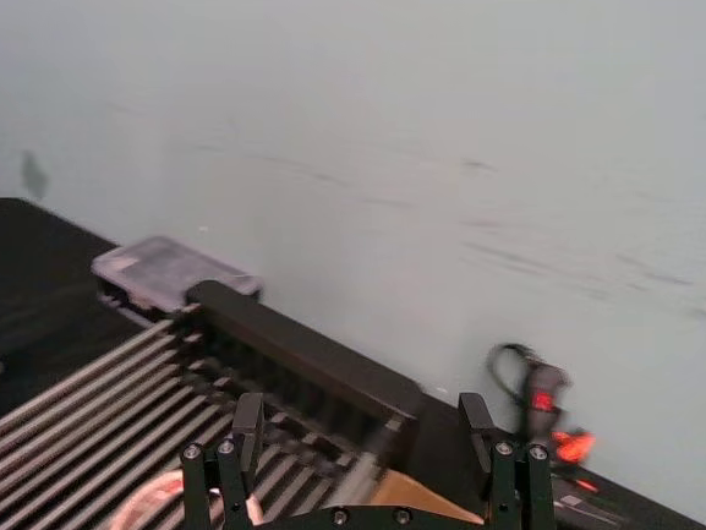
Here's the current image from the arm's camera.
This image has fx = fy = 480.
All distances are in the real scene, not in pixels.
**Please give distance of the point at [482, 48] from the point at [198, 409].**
Roughly 34.1 cm.

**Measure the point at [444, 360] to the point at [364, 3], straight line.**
Roughly 28.4 cm.

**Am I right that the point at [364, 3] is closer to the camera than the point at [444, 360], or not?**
Yes.

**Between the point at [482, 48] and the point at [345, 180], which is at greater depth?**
The point at [345, 180].

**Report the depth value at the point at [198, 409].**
Roughly 39.5 cm.

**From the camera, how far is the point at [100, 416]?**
Roughly 35.5 cm.

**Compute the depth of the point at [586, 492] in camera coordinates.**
Roughly 33.1 cm.

